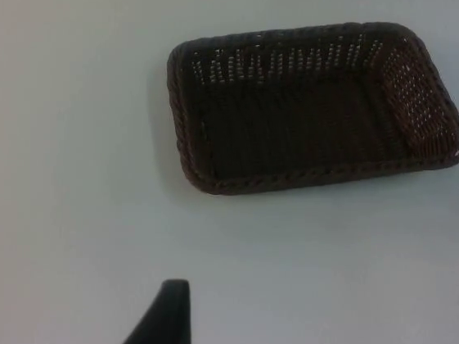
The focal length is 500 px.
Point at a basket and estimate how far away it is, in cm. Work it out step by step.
Location: (279, 109)
Opposite edges: (174, 122), (445, 89)
Size in the image = sqrt((445 - 174)^2 + (122 - 89)^2) = 273 px
True size ≈ 29.5 cm
Depth = focal length * true size / size in the image = 500 * 29.5 / 273 = 54.0 cm
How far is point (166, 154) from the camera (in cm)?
56.6
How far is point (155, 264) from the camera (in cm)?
50.2
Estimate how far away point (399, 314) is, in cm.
49.0
